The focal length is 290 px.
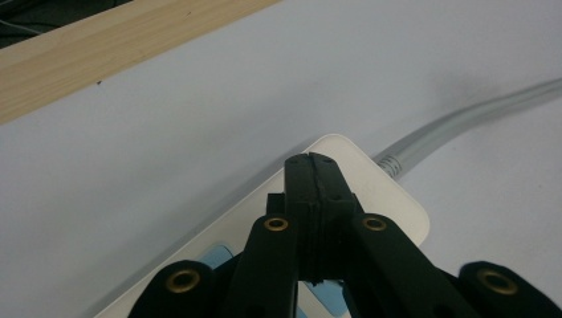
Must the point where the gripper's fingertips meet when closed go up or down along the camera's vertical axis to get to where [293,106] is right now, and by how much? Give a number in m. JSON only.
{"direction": "up", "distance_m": 0.043}

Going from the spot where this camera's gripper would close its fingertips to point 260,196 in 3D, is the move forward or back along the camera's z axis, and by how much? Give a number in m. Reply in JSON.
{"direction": "forward", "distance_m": 0.023}

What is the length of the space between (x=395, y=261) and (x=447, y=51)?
0.736 feet

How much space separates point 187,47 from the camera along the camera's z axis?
0.699 feet

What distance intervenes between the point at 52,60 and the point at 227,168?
182 millimetres

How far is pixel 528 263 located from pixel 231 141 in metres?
0.184

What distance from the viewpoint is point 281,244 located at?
0.066 metres

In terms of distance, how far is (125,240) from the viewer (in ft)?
0.508

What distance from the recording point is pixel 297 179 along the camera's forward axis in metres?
0.092

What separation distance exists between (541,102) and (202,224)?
0.249 metres

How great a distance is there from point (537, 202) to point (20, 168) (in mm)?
311

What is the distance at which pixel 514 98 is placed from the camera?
0.202 m

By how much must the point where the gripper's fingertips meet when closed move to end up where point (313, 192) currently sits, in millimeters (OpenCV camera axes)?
(0, 2, -29)

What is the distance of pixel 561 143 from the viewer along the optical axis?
192 mm

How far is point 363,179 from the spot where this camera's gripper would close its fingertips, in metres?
0.044

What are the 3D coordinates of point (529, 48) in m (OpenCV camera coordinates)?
(0.200, -0.090, 0.230)

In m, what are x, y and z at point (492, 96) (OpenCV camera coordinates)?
(0.154, -0.046, 0.209)

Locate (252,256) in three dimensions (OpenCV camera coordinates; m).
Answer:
(-0.006, 0.021, 0.062)

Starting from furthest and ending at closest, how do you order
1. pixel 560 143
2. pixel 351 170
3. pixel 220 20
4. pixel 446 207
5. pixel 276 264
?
1. pixel 220 20
2. pixel 560 143
3. pixel 446 207
4. pixel 351 170
5. pixel 276 264

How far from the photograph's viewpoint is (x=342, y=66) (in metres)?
0.213

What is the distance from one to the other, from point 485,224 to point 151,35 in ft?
0.928

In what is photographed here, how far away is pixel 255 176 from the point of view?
0.174m

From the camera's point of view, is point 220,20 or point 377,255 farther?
point 220,20

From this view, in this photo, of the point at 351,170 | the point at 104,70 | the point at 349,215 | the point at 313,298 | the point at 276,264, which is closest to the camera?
the point at 276,264

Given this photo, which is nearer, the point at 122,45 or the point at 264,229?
the point at 264,229

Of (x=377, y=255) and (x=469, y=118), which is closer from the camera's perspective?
(x=377, y=255)

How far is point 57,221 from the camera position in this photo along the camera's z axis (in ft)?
0.516
